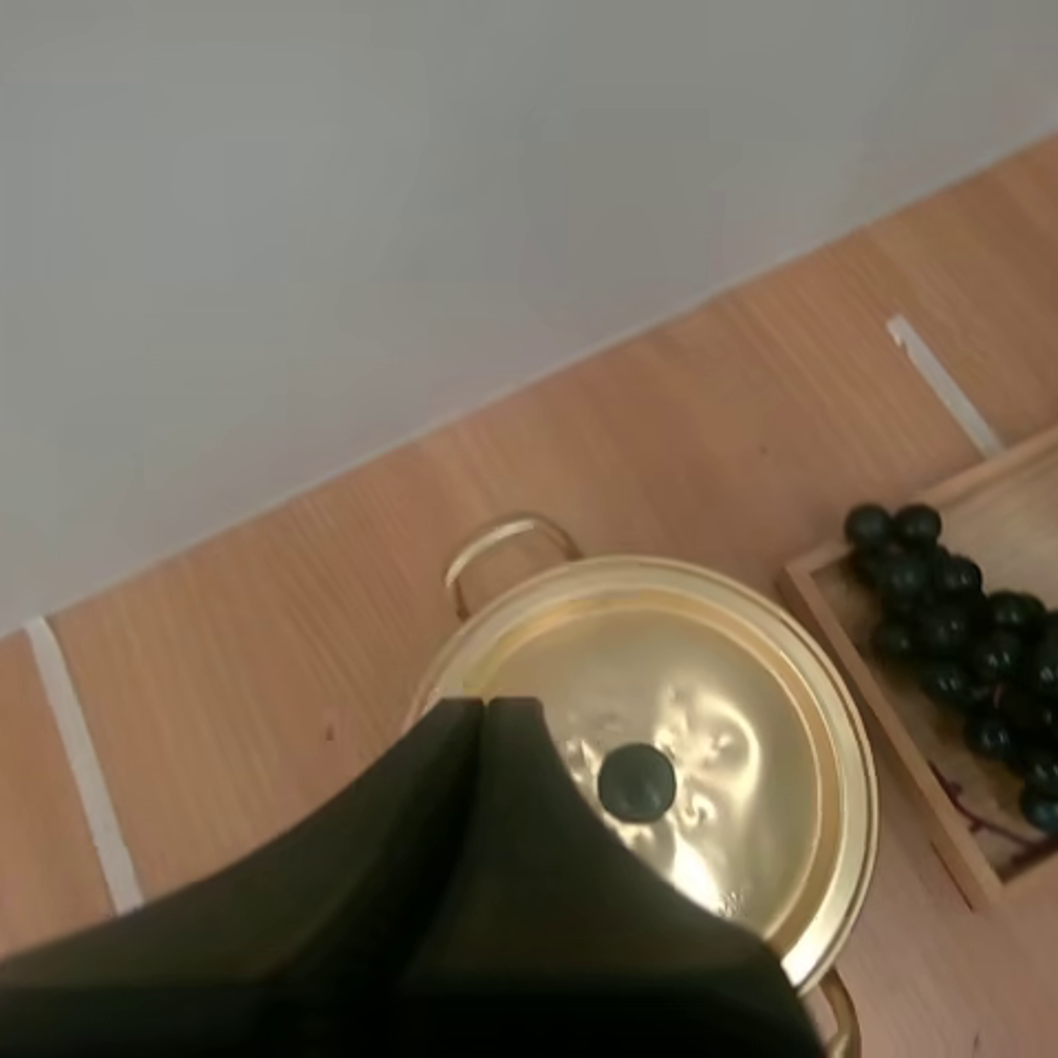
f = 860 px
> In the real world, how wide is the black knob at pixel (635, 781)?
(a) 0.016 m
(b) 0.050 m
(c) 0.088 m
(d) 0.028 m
(d) 0.028 m
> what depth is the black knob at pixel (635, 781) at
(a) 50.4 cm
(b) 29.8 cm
(b) 29.8 cm
